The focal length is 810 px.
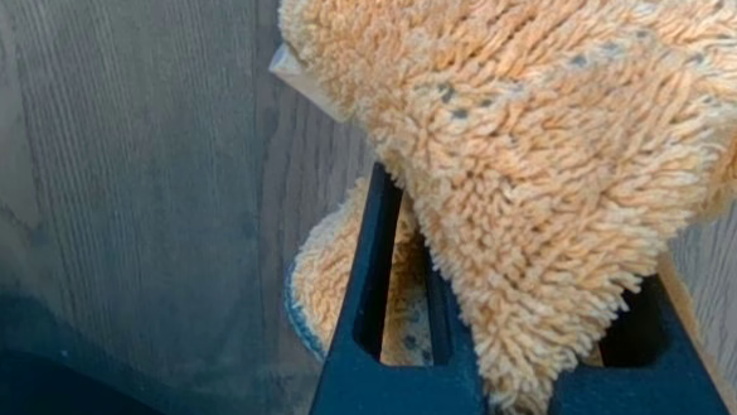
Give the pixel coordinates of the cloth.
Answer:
(541, 51)

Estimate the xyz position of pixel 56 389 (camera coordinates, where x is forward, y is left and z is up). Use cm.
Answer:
(47.9, 17.5, -10.1)

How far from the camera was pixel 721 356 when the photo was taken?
1.572ft

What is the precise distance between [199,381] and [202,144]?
16.3 centimetres

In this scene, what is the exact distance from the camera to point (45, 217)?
0.484 meters

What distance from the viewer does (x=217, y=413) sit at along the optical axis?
0.540 m

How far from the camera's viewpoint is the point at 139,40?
16.78 inches

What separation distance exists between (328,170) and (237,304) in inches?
4.18

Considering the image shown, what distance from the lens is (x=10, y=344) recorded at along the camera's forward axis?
0.532 m

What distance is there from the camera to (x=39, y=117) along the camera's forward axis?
45.3cm

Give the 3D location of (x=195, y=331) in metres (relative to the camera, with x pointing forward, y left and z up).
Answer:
(0.511, 0.104, -0.074)

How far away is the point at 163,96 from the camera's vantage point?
17.32 inches

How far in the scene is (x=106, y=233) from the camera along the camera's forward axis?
484 millimetres
